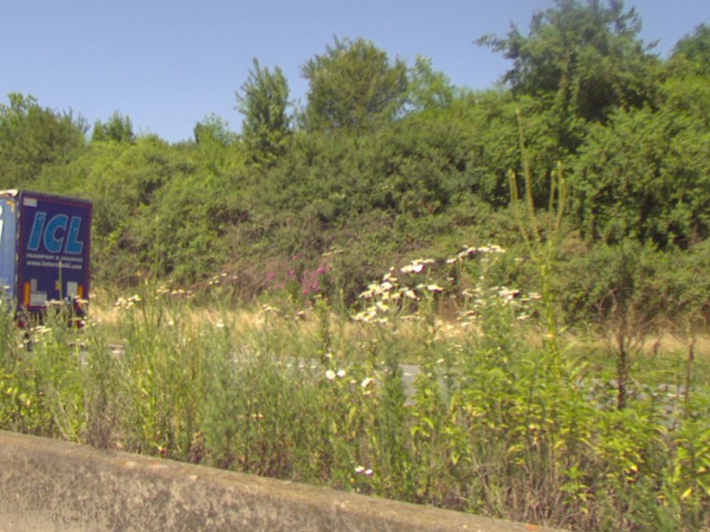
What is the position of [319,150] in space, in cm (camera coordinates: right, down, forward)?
(-137, -421, 3272)

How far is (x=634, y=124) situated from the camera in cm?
2596

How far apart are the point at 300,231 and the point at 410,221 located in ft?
12.2

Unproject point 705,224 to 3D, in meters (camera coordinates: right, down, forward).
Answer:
(8.92, -1.08, 25.43)

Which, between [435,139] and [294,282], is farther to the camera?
[435,139]

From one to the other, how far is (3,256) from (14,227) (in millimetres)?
797

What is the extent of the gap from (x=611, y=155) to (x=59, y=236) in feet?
50.0

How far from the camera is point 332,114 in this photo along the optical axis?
1397 inches

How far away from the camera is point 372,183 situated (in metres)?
29.9

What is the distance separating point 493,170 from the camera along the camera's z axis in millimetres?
28805

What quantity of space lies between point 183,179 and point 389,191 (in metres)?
9.30

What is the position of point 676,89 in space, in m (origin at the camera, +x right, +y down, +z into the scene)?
(8.64, -4.79, 26.59)

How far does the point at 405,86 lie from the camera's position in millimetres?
36777

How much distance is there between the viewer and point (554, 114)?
27425mm

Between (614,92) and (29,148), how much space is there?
27.8m

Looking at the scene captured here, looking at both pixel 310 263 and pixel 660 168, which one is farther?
pixel 310 263

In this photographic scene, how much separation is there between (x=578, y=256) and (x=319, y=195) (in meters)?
9.62

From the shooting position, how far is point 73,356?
4.53 meters

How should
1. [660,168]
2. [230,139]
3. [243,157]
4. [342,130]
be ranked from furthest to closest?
[243,157], [230,139], [342,130], [660,168]

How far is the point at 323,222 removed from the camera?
30.0 metres

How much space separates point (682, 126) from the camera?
25.9 m

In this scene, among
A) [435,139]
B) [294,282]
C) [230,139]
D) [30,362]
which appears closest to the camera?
[30,362]

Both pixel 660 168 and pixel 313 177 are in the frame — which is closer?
pixel 660 168
